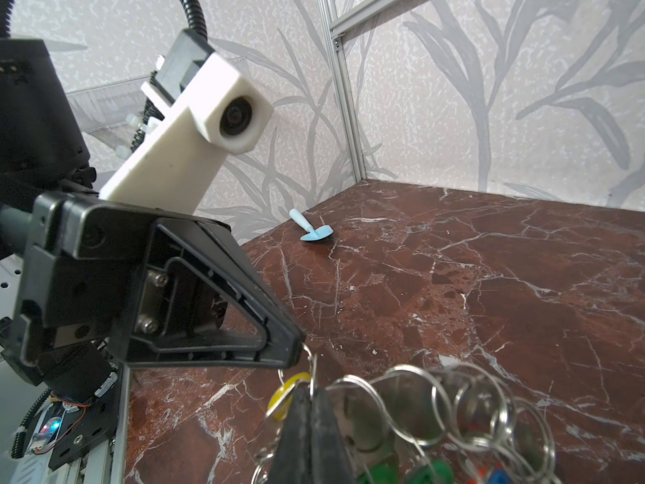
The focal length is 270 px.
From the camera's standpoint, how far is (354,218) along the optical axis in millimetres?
653

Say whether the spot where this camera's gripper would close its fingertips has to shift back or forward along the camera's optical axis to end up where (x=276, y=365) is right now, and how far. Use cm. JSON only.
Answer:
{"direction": "forward", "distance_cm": 1.8}

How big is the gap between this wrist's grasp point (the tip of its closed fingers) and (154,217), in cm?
9.5

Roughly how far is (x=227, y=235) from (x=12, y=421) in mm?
537

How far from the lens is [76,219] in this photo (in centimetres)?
9.3

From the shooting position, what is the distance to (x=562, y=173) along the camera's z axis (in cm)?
50.4

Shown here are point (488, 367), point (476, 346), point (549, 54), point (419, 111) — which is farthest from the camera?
point (419, 111)

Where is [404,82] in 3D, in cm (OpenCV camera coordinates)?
(19.6, -36.0, 67.4)

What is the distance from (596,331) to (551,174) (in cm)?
33.6

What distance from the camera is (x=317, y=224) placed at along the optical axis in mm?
682

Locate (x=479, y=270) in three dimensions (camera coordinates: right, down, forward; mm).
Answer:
(219, 38, 397)

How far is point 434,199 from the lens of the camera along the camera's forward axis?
62.5 cm

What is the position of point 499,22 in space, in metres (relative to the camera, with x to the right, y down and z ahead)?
(0.299, -0.349, 0.484)

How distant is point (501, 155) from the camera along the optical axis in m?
0.571

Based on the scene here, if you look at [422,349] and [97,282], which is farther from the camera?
[422,349]

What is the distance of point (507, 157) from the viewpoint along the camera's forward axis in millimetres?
564

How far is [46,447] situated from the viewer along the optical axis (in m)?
0.318

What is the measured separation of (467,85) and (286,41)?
0.463 metres

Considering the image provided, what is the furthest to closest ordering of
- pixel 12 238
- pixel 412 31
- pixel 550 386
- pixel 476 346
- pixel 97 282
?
pixel 412 31 > pixel 476 346 > pixel 550 386 > pixel 12 238 > pixel 97 282

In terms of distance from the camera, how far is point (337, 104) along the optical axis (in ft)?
2.774

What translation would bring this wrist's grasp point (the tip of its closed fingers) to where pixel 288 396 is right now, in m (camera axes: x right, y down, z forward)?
(-0.014, 0.038, 0.073)

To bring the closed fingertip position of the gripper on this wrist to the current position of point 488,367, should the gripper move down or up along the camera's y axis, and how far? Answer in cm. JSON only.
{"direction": "down", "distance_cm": 6.5}

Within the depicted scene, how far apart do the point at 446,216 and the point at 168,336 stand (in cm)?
52.9

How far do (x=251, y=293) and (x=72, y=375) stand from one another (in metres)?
0.396

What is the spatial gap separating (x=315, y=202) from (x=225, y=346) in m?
0.790

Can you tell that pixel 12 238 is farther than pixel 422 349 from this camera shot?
No

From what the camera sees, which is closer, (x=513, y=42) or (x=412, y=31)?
(x=513, y=42)
